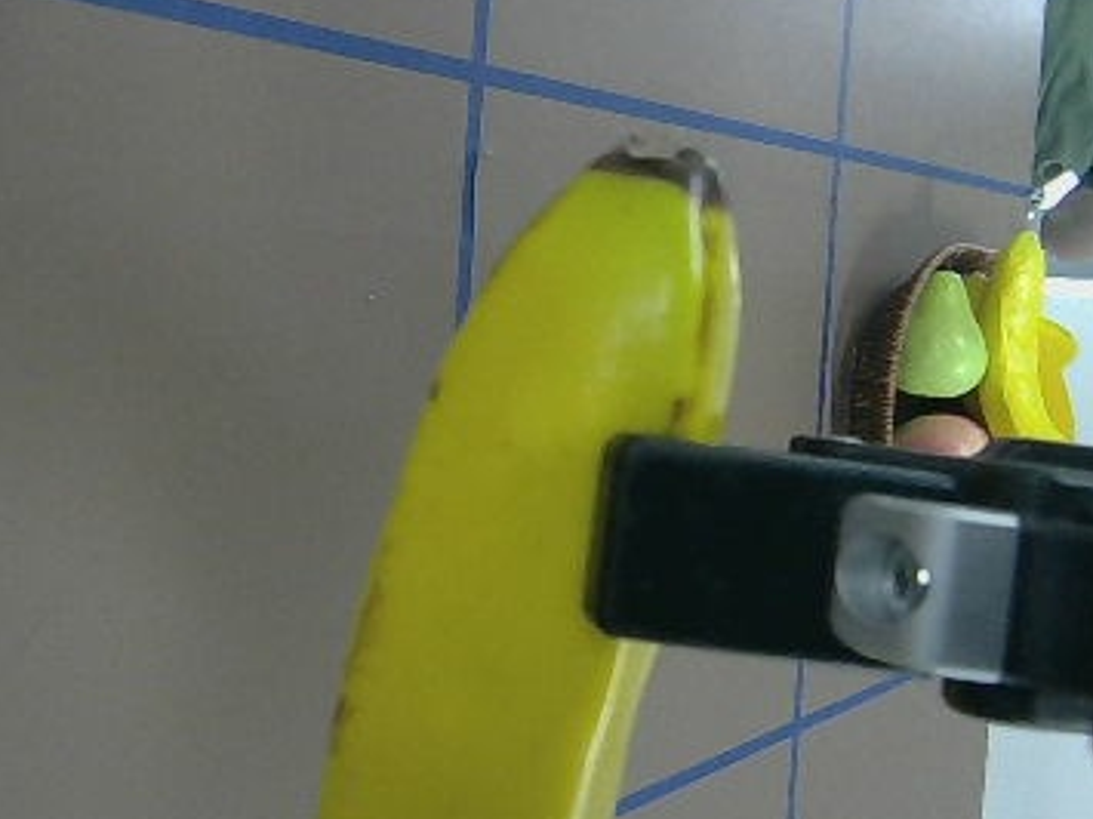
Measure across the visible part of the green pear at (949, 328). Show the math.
Real span ≈ 8.6 cm
Endpoints: (940, 395), (957, 276)
Apparent span = √((957 − 940)² + (395 − 276)²) = 120 px
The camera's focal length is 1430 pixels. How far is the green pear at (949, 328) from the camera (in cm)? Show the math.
Depth = focal length × real span / apparent span = 1430 × 8.6 / 120 = 102.5 cm
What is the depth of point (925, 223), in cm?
109.5
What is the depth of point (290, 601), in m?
0.61
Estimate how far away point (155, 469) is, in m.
0.55
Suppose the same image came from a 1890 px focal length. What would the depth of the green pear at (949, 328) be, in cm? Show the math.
Depth = focal length × real span / apparent span = 1890 × 8.6 / 120 = 135.4 cm
